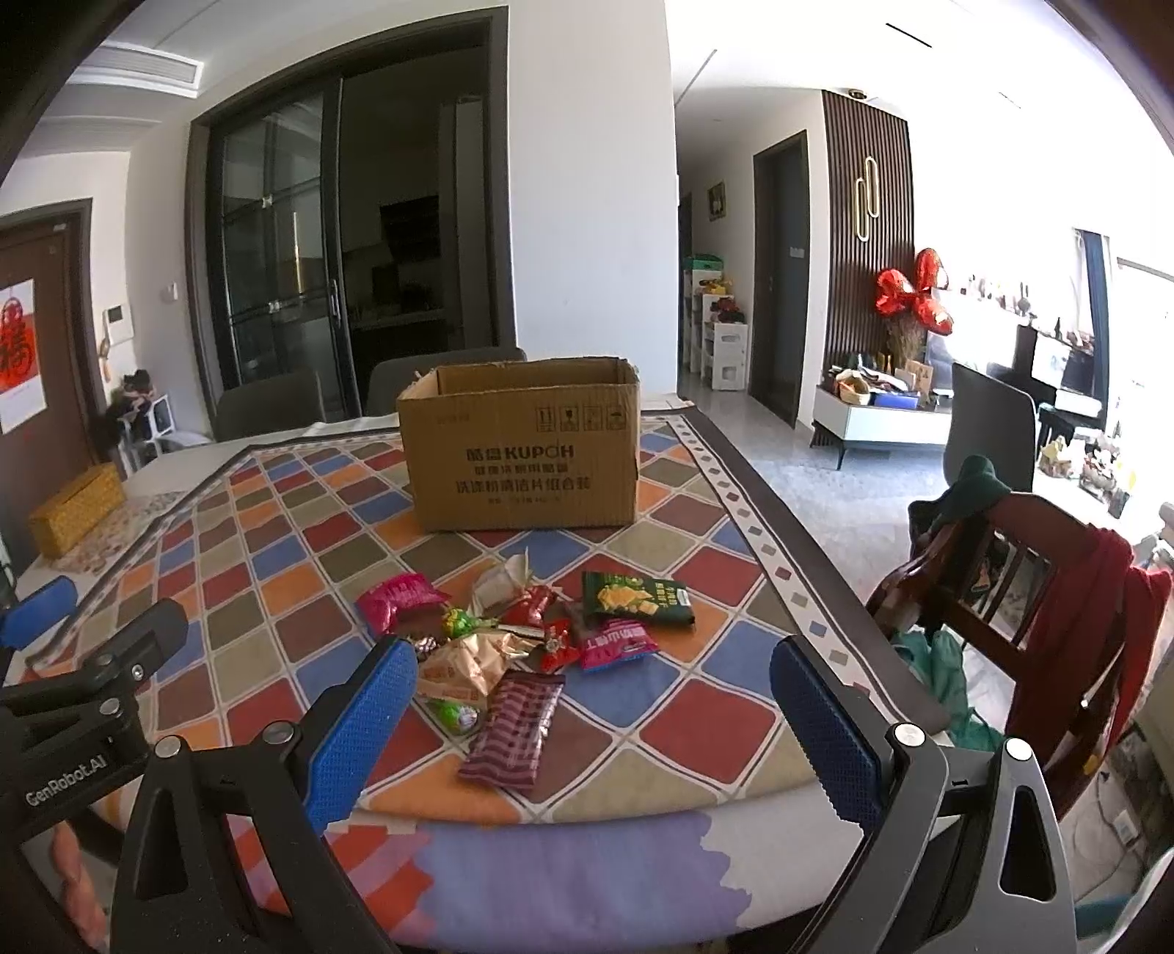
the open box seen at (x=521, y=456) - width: 22.6 centimeters
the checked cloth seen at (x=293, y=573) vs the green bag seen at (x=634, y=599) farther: the checked cloth
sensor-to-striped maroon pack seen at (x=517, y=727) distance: 24.8 centimeters
